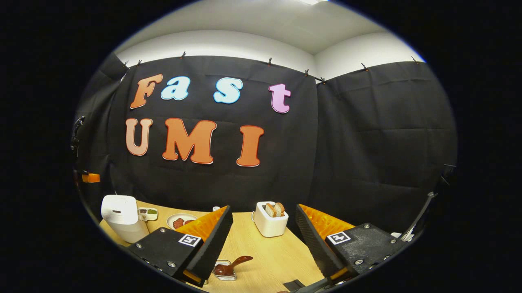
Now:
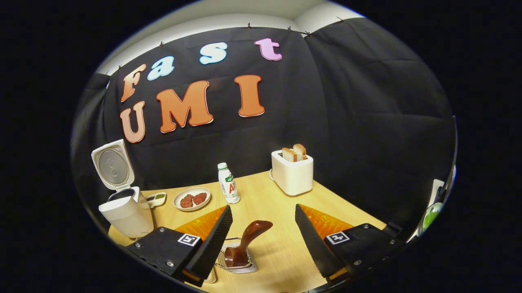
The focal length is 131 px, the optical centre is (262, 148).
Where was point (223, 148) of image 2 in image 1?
[215, 187]
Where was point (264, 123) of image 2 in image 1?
[255, 174]
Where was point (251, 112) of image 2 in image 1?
[247, 162]
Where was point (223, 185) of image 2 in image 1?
hidden
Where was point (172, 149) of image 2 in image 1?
[170, 175]
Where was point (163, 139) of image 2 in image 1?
[163, 163]
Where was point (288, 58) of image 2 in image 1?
[294, 112]
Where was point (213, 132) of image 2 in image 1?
[210, 172]
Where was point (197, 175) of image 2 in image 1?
[187, 203]
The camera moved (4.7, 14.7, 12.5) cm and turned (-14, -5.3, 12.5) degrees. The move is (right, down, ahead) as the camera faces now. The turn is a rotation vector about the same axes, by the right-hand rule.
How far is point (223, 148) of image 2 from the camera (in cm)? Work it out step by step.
Match in image 1: (215, 187)
Lens distortion: too large to triangulate
Estimated depth: about 76.6 cm
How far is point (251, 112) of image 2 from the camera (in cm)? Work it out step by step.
Match in image 1: (247, 162)
Lens distortion: too large to triangulate
Estimated depth: about 76.1 cm
